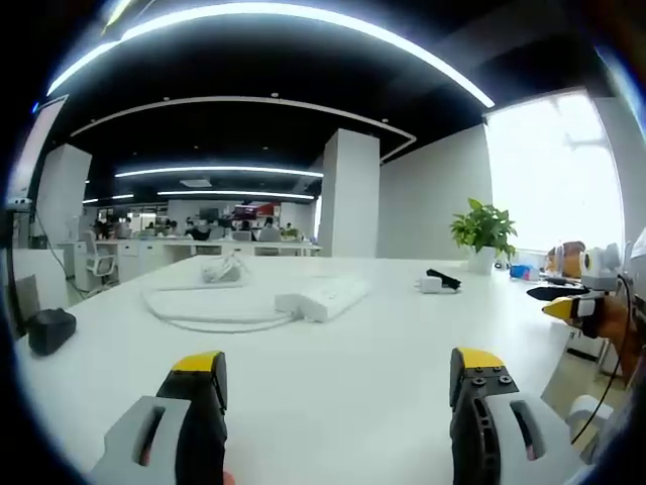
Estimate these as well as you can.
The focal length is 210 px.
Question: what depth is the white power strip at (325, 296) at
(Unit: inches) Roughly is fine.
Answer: 12 inches

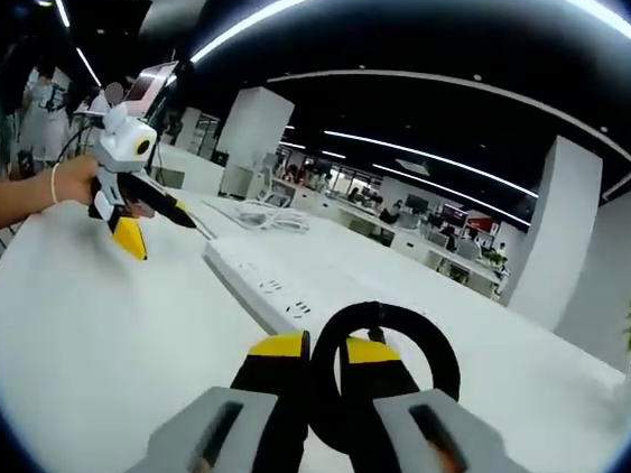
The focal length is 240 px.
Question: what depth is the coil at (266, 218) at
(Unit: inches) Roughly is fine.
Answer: 23 inches

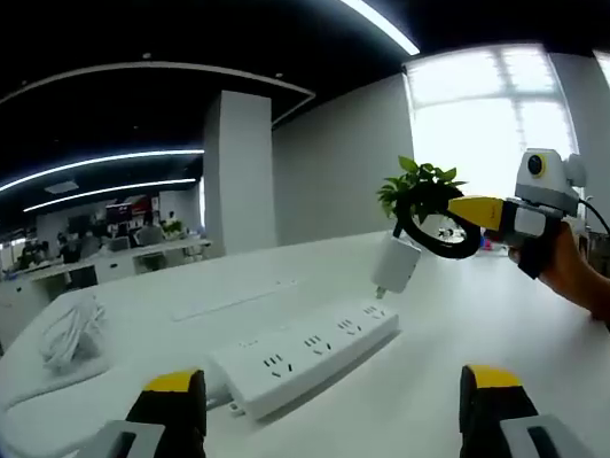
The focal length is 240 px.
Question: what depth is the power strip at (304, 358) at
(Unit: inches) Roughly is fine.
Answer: 7 inches

